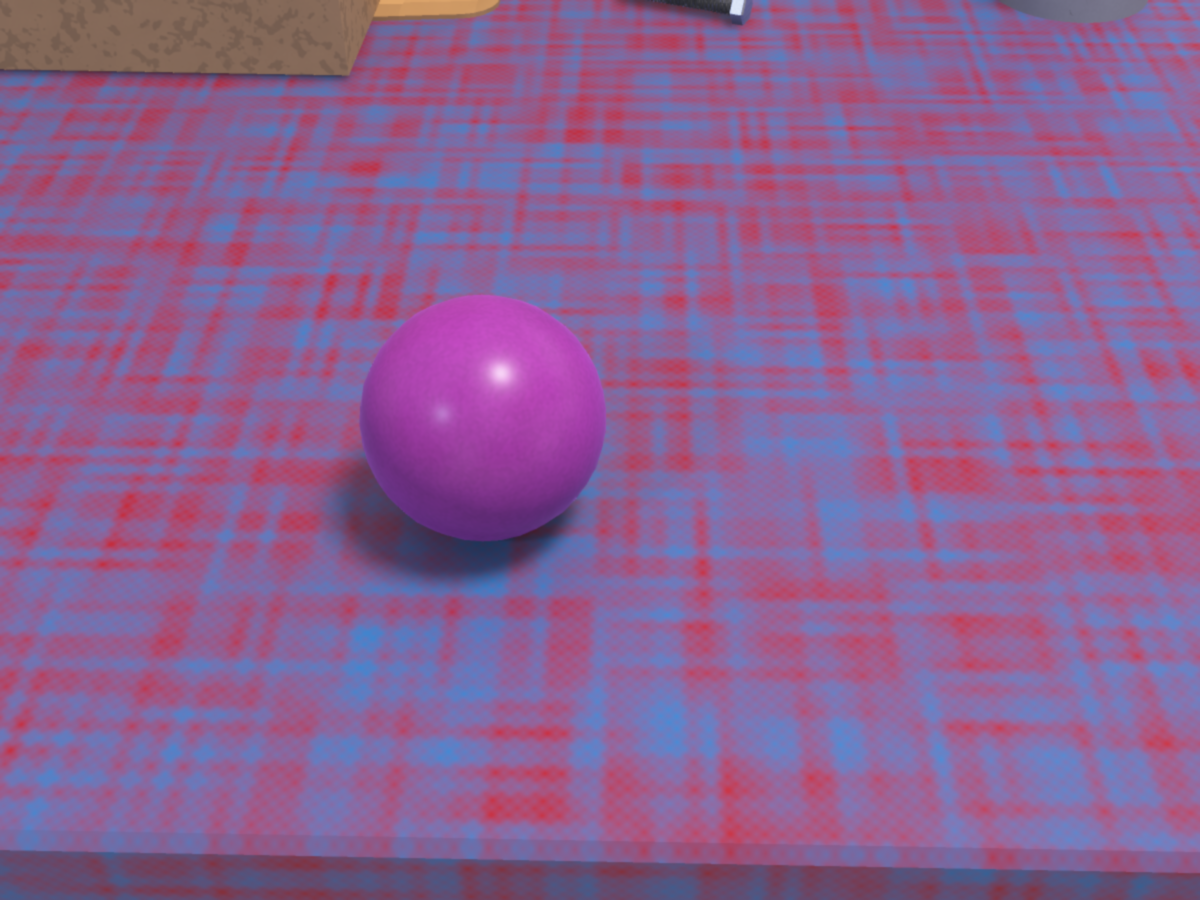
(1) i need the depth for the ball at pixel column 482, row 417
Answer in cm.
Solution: 21.0 cm
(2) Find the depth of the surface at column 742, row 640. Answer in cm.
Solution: 21.9 cm
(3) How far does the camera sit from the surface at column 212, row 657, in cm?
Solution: 21.7 cm
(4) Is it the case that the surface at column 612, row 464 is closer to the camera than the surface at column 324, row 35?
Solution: yes
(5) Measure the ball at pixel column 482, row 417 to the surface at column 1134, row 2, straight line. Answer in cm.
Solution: 27.0 cm
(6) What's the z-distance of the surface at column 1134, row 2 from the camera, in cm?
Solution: 38.8 cm
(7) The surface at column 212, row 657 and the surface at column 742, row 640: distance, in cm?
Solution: 8.2 cm
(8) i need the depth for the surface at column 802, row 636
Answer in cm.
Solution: 22.0 cm
